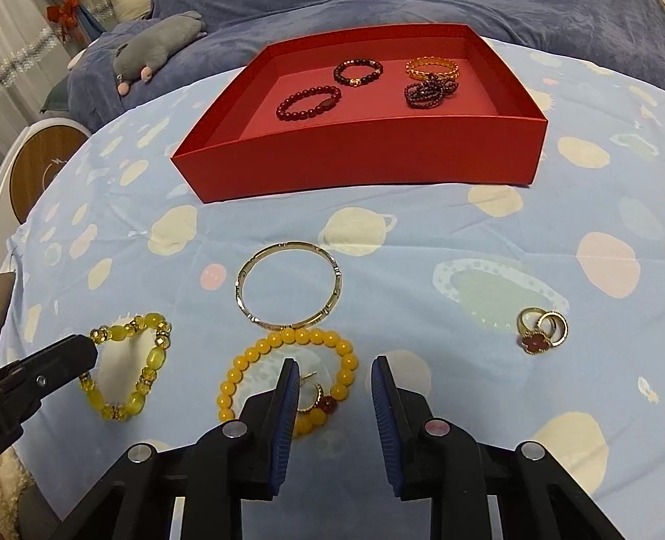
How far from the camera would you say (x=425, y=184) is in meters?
0.190

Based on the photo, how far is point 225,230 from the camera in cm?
21.1

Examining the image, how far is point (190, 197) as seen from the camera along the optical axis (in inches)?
9.71

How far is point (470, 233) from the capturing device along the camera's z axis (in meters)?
0.165

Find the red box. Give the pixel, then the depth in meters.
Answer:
(360, 160), 0.183 meters

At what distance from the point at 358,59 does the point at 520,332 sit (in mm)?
348

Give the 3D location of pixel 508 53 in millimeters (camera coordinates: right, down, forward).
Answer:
(221, -282, 293)

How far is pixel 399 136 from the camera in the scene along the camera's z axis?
0.538 feet

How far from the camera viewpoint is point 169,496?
0.059 meters

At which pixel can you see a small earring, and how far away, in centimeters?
(322,400), 13.4 centimeters

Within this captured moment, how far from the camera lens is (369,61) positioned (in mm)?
314

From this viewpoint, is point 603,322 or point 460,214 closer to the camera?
point 603,322

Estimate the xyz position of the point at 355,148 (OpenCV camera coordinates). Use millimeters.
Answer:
(13, -70, 175)

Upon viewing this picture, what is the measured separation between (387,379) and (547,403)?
80 mm

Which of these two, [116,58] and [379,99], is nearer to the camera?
[379,99]

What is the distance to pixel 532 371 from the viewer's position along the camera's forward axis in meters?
0.118

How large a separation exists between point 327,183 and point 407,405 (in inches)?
6.02

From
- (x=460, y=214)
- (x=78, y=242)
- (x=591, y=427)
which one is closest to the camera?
(x=591, y=427)

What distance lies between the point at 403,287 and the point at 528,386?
78 millimetres
